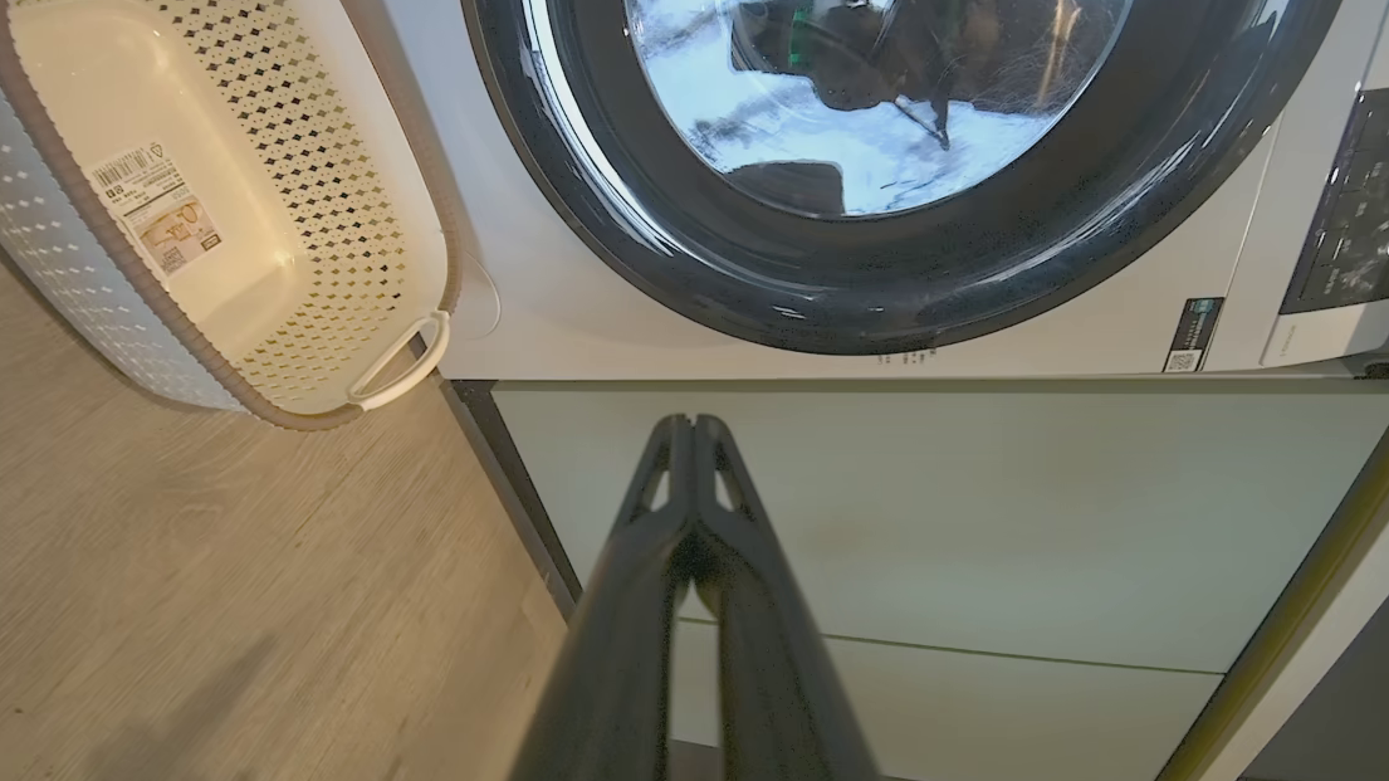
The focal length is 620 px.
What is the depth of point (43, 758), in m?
0.343
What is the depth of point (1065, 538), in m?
0.586
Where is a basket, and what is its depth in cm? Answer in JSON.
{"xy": [308, 199], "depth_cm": 50.4}
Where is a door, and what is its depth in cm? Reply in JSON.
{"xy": [773, 284], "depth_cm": 45.8}
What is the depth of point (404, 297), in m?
0.506
